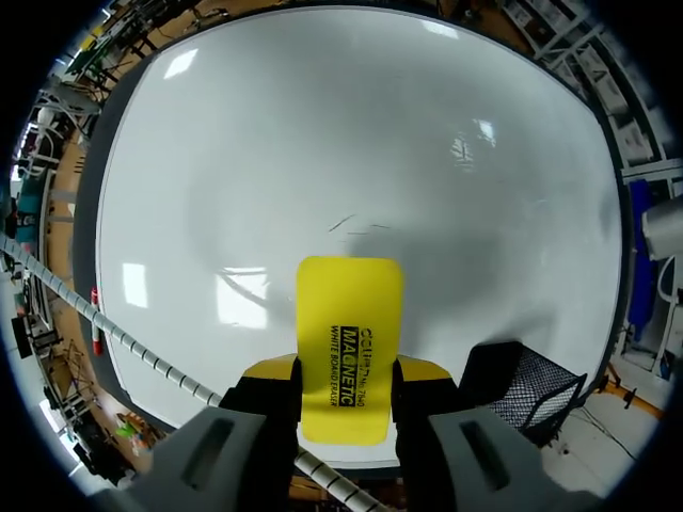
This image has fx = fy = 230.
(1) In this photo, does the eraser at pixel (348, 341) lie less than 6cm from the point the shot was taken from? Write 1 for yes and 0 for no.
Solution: 0
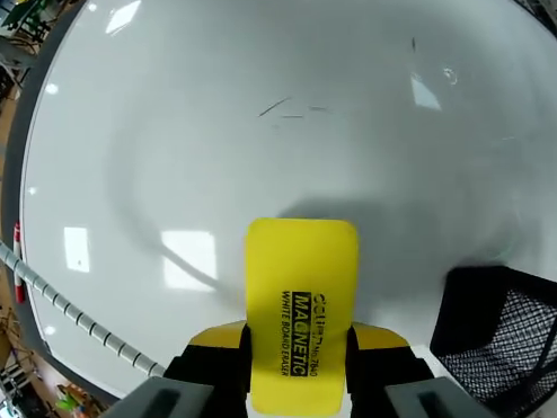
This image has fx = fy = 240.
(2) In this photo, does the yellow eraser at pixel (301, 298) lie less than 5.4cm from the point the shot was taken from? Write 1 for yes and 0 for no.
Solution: 0
